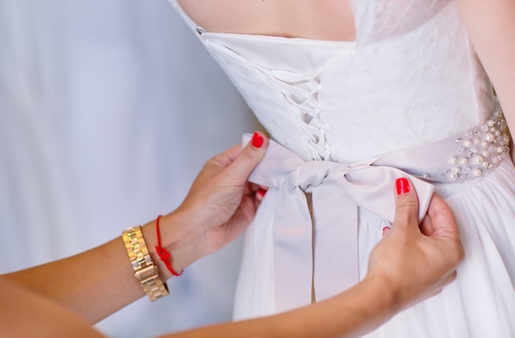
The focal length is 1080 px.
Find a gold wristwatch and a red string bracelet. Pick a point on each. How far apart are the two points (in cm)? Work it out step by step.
Gold wristwatch: at (143, 264), depth: about 101.3 cm
Red string bracelet: at (164, 252), depth: about 101.9 cm
Offset in the image plane: about 2.3 cm
Depth offset = 101.9 - 101.3 = 0.6 cm
Total distance = sqrt(offset in the image plane^2 + depth offset^2) = sqrt(2.3^2 + 0.6^2) = 2.4 cm
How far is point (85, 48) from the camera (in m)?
1.16
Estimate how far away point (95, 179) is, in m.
1.19
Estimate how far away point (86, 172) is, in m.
1.19
